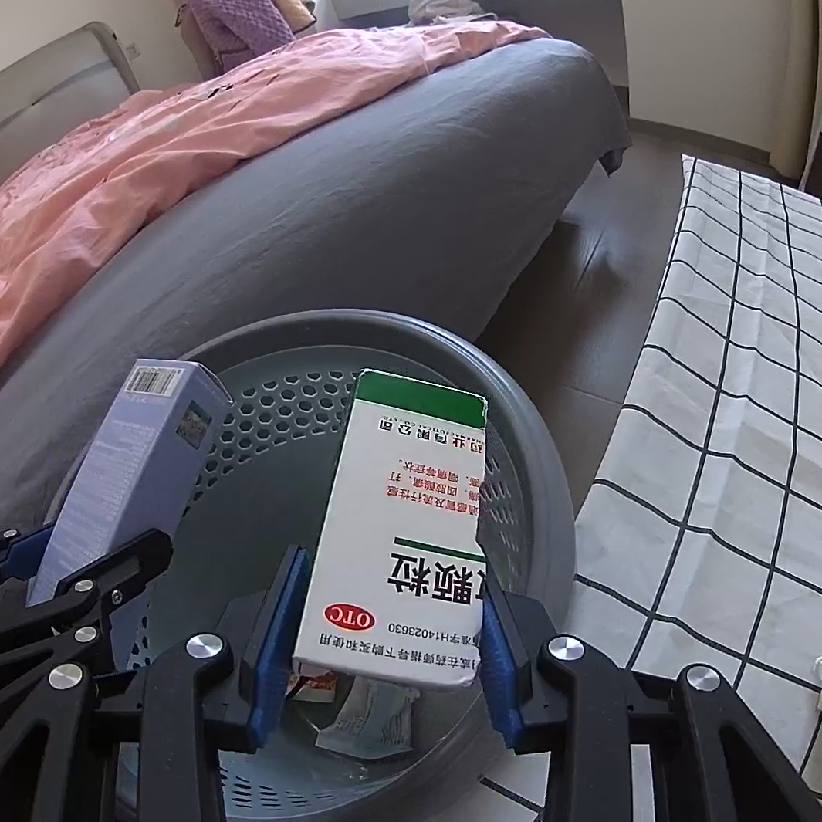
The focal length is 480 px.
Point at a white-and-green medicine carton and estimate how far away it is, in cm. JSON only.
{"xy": [394, 606], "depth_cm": 9.3}
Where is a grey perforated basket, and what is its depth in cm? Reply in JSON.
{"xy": [240, 505], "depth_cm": 33.4}
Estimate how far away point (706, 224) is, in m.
0.24
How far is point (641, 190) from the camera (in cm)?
113.0
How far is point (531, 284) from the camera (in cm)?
97.4
